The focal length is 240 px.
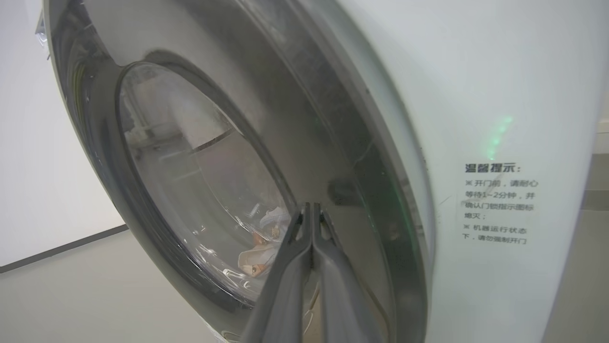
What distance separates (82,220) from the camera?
1.14 meters

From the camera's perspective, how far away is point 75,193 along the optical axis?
1130 mm

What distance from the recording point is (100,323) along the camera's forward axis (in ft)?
2.28

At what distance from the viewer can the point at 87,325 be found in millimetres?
690

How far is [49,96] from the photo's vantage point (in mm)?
1006

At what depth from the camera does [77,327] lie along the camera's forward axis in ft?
2.24

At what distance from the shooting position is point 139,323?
66.9cm

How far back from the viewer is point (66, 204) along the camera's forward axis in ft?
3.67

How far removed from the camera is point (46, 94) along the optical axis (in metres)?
1.01
